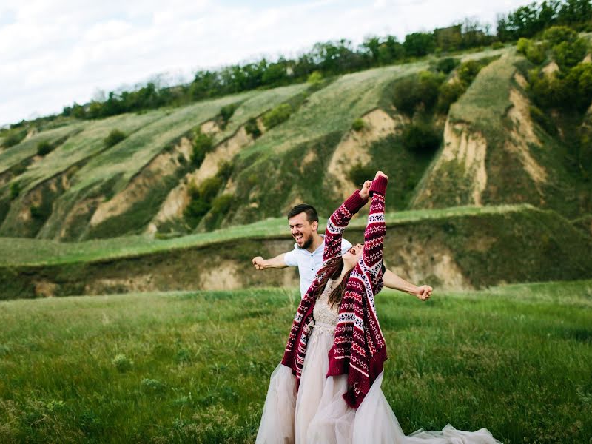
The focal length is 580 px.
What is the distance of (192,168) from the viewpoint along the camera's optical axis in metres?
73.6

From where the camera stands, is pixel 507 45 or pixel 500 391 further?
pixel 507 45

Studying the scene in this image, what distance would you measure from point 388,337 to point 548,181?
4033 centimetres

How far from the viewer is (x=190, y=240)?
39.7m

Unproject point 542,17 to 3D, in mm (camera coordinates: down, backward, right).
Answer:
(-26349, -74538, 31681)

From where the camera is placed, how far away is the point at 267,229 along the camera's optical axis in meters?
38.7

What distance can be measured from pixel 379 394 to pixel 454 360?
4.02 m

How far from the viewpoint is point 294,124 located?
67.8 metres

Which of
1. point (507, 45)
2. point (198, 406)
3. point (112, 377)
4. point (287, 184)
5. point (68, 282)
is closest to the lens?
point (198, 406)

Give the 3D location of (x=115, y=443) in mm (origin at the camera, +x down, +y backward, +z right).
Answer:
(2350, -6115, -1911)

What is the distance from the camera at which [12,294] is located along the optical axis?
107ft

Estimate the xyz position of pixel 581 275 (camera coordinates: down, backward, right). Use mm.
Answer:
(3296, -35591, 17532)

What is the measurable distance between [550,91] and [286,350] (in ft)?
172

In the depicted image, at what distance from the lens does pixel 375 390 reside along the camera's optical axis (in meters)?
5.02

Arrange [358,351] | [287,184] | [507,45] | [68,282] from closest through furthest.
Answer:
[358,351], [68,282], [287,184], [507,45]

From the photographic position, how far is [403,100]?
60.7 metres

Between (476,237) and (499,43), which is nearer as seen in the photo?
(476,237)

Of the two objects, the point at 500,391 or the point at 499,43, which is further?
the point at 499,43

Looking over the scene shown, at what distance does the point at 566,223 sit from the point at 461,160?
44.4 feet

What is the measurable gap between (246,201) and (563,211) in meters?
29.6

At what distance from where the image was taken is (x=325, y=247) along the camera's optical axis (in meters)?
5.78

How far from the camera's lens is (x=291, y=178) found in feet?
193

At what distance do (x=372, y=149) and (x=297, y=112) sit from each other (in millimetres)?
16152
